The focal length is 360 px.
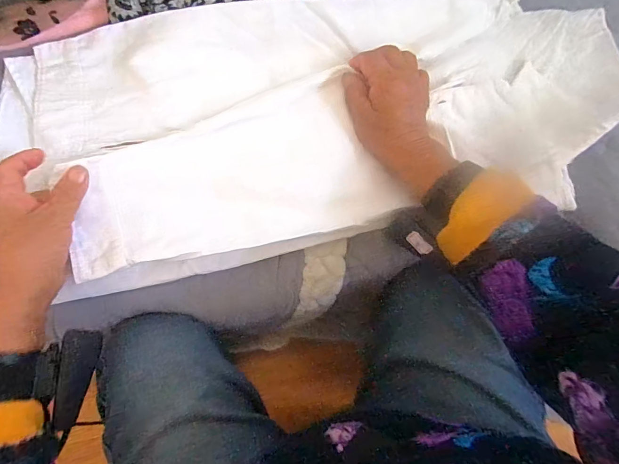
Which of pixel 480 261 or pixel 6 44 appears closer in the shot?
pixel 480 261

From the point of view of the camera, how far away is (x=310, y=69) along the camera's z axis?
1.265ft

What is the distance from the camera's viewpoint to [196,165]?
343mm

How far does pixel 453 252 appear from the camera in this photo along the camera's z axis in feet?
1.023

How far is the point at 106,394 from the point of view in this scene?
312mm

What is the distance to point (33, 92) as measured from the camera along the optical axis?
0.346 m

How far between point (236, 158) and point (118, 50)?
175 mm

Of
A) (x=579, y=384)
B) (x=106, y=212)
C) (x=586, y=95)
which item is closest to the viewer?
(x=579, y=384)

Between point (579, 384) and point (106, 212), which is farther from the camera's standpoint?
point (106, 212)

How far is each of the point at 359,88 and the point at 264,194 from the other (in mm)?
146

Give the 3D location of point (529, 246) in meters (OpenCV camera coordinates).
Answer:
(0.152, 0.009, 0.272)

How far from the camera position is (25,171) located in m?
0.291

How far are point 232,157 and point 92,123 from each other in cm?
15.1

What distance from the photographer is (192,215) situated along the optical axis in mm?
338

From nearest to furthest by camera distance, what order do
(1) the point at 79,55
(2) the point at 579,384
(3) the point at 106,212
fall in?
(2) the point at 579,384, (3) the point at 106,212, (1) the point at 79,55

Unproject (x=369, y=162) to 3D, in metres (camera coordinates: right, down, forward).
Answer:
(0.057, -0.071, 0.367)

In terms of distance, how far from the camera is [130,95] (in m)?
0.355

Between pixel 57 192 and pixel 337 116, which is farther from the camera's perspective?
pixel 337 116

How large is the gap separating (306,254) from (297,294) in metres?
0.045

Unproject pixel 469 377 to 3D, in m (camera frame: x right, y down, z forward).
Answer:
(0.142, 0.131, 0.355)

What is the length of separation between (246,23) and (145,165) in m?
0.182

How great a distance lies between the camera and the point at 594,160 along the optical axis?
41.8 cm

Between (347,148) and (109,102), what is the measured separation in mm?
253
